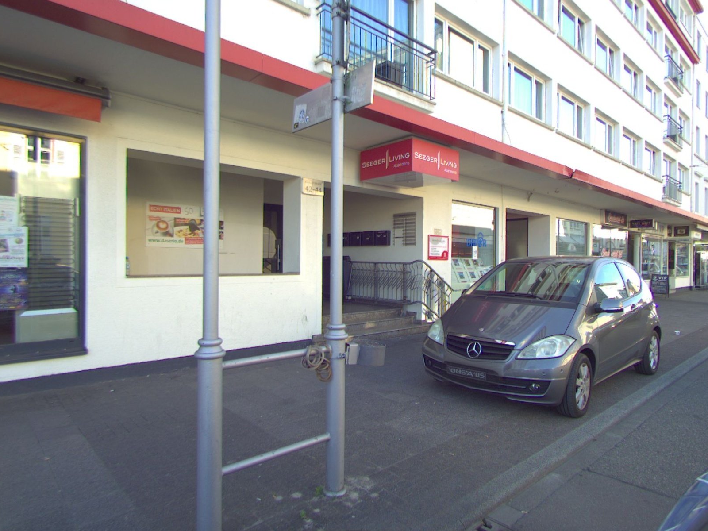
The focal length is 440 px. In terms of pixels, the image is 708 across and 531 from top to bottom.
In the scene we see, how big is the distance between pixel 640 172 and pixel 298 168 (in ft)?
57.2

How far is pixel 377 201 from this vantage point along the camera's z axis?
10.0 meters

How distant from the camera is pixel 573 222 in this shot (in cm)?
1552

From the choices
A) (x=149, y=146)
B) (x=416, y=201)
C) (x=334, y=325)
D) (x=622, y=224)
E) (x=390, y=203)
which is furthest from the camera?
(x=622, y=224)

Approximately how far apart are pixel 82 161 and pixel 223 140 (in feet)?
12.1

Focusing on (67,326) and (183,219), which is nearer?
(67,326)

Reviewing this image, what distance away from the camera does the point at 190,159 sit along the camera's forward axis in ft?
19.7

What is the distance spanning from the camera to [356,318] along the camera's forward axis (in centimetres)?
839

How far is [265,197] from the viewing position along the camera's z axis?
10626 mm

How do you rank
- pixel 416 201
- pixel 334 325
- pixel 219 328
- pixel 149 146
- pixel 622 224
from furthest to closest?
pixel 622 224
pixel 416 201
pixel 334 325
pixel 219 328
pixel 149 146

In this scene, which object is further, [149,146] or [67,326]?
[149,146]

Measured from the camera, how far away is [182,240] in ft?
25.5

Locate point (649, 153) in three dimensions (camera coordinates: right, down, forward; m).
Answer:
(13.45, -4.89, 19.82)

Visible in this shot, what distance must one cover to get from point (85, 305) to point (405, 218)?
6.13 m

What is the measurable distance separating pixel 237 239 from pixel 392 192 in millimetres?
3139

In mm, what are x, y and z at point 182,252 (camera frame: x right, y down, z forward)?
(-3009, -224, 7760)

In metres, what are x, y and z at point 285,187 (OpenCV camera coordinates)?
(-1.14, -1.24, 7.28)

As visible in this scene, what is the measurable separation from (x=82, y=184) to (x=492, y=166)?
7483 millimetres

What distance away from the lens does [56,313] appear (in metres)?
4.97

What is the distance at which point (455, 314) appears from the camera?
509 centimetres

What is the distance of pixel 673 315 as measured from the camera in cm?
1249

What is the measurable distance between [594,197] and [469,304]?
35.3 feet

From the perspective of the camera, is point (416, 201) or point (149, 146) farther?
point (416, 201)
